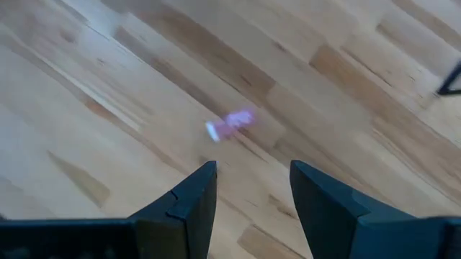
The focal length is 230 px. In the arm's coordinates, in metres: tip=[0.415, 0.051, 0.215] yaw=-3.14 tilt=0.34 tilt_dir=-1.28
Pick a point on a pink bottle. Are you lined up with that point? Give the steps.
Pink bottle: pixel (230, 124)
Where the gripper would land: (258, 137)
Gap right in the image ~ -0.038 m
Gap up in the image ~ 0.019 m
Image right, in the arm's axes = (cos(yaw), sin(yaw)) = (cos(-3.14), sin(-3.14)) = (-1.000, -0.002)
Image up, in the arm's axes = (-sin(yaw), cos(yaw)) = (0.002, -1.000)
Move = gap right * image right + gap up * image up = -0.038 * (-1.000, -0.002) + 0.019 * (0.002, -1.000) = (0.038, -0.019) m
Target = tip + move = (0.415, 0.051) + (0.038, -0.019) = (0.453, 0.032) m
Length of the move = sqrt(0.038**2 + (-0.019)**2) = 0.042 m
Lined up (within 0.02 m)? 0.042 >= 0.02, so no
